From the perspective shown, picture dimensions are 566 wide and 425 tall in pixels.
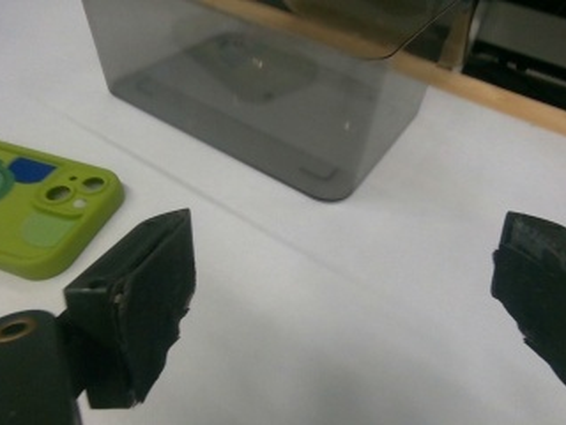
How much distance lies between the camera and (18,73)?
329 millimetres

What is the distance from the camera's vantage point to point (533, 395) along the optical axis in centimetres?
17.2

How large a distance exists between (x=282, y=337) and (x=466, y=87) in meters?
0.37

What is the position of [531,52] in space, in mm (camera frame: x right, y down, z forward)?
(951, -613, 1405)

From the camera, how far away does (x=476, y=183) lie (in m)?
0.27

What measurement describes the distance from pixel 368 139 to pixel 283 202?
0.217 ft

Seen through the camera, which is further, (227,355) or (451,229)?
(451,229)

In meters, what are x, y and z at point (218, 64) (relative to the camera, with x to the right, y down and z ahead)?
(-0.038, -0.087, 0.229)

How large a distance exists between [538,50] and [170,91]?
1.63 metres

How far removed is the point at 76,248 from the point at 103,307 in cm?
16.5

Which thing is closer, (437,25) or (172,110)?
(437,25)

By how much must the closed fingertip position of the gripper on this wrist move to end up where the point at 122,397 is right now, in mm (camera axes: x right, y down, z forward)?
(-43, 26, -43)

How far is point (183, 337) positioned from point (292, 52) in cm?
14.9

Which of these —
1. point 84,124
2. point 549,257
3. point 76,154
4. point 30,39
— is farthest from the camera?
point 30,39

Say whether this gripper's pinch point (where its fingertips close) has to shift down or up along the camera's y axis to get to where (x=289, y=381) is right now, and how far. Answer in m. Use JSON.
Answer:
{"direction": "down", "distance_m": 0.069}

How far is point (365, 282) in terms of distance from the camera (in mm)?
210

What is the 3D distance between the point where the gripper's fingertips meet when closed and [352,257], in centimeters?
11.4

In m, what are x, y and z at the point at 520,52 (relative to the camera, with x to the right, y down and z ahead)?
(0.917, -0.618, 1.419)

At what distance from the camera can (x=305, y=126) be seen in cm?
21.8

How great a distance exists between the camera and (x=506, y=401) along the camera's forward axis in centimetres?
17.0

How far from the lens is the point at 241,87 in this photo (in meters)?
0.23

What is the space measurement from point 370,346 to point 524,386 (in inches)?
2.94

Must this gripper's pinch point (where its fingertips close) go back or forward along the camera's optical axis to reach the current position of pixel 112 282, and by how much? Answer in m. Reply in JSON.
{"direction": "back", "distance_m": 0.047}

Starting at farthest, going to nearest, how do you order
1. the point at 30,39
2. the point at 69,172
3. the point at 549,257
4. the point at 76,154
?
1. the point at 30,39
2. the point at 76,154
3. the point at 69,172
4. the point at 549,257

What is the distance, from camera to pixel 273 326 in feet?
0.62

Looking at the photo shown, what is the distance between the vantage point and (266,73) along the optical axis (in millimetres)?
212

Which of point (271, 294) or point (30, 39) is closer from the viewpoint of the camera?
point (271, 294)
